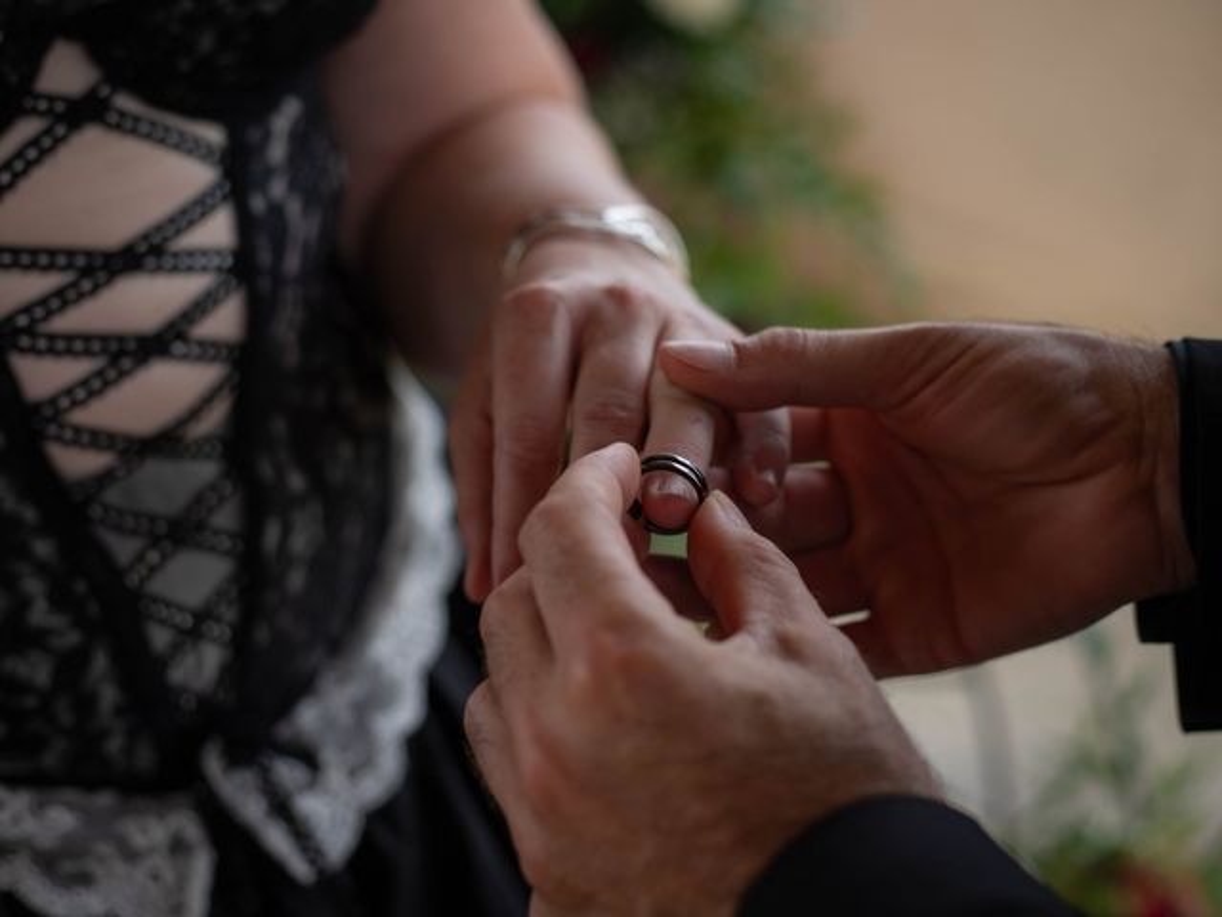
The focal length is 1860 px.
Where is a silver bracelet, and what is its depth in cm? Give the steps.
Location: (604, 226)
Opposite edges: (514, 234), (678, 234)
Size in pixels = 678 − 514 = 164 px
Real size ≈ 5.6 cm
Depth = focal length × real size / size in pixels = 1860 × 5.6 / 164 = 63.5 cm
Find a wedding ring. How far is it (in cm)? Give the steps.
Location: (673, 469)
Opposite edges: (646, 530), (686, 459)
Size in pixels = √((686 − 646)² + (530 − 459)²) = 81 px
Real size ≈ 2.3 cm
Depth = focal length × real size / size in pixels = 1860 × 2.3 / 81 = 52.8 cm
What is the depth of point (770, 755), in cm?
44.0
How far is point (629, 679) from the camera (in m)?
0.438
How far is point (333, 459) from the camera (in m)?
0.650
